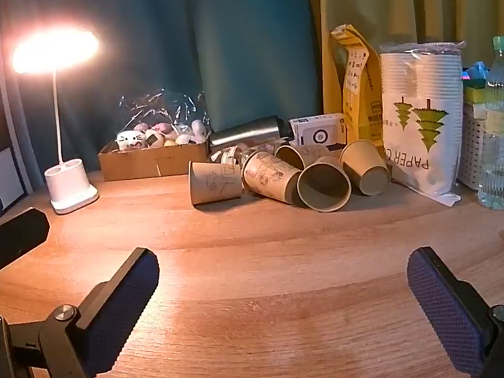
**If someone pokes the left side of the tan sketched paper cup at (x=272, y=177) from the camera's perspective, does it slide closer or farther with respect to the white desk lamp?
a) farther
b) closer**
a

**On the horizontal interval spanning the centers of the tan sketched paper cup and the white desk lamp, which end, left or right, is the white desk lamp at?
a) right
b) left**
b

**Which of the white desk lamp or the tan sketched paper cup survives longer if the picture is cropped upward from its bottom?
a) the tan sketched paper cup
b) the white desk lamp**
b

